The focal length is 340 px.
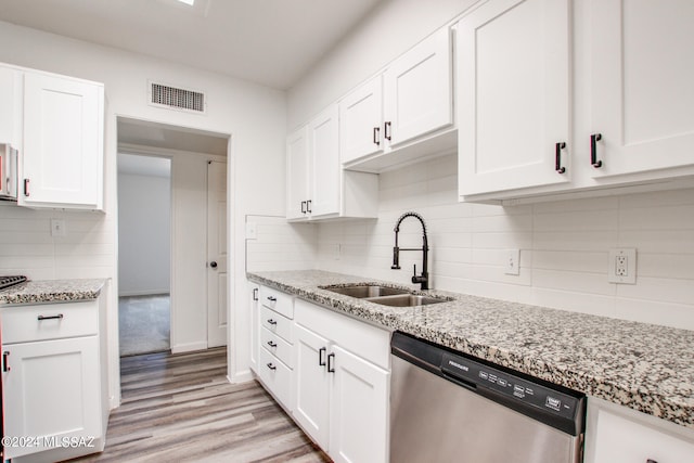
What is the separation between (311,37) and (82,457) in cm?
288

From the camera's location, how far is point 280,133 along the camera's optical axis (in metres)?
3.11

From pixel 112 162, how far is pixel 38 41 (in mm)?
844

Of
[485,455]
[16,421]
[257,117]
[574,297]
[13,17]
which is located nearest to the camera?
[485,455]

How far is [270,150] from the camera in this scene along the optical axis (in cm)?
304

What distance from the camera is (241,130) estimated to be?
2.91 metres

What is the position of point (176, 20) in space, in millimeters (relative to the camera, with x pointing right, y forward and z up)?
(-1067, 2139, 1322)

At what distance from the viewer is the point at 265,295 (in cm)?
255

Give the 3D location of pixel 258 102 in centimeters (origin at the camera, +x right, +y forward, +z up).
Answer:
(-78, 301, 113)

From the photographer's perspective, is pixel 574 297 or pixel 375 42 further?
pixel 375 42

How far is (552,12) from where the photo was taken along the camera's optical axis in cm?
108

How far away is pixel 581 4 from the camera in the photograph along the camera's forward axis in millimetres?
1023

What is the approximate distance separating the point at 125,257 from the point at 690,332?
26.0 feet

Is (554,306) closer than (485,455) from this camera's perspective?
No

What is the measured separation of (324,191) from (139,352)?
274 cm

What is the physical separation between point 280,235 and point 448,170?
66.5 inches

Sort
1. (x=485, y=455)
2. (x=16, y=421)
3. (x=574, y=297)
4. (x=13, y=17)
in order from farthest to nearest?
(x=13, y=17)
(x=16, y=421)
(x=574, y=297)
(x=485, y=455)

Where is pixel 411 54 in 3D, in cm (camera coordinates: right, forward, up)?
(31, 164, 85)

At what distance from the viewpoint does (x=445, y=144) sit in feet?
5.51

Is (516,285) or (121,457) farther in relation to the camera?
(121,457)

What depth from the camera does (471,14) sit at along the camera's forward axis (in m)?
1.35

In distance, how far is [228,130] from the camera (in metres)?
2.86

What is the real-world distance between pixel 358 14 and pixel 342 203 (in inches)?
46.5
